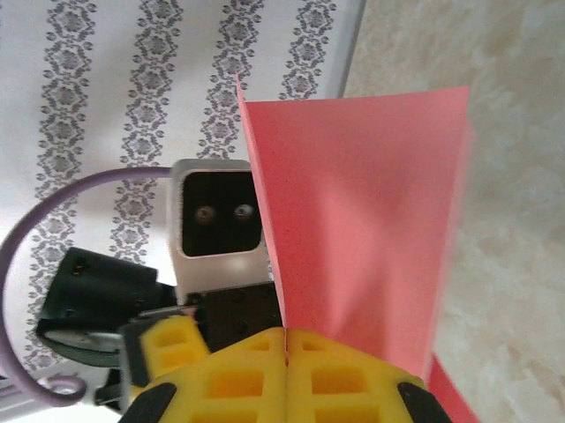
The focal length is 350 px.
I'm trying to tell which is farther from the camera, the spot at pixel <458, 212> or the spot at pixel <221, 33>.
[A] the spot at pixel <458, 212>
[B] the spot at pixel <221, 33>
[B] the spot at pixel <221, 33>
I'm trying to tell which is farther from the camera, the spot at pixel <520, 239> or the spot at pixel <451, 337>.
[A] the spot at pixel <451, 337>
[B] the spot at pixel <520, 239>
[A] the spot at pixel <451, 337>
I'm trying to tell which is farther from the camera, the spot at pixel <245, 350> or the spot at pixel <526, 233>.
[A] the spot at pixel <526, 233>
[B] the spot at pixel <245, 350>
[A] the spot at pixel <526, 233>
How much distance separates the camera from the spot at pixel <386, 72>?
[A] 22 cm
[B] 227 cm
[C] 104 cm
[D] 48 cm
[D] 48 cm
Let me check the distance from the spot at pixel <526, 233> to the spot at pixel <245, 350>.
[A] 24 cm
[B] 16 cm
[A] 24 cm
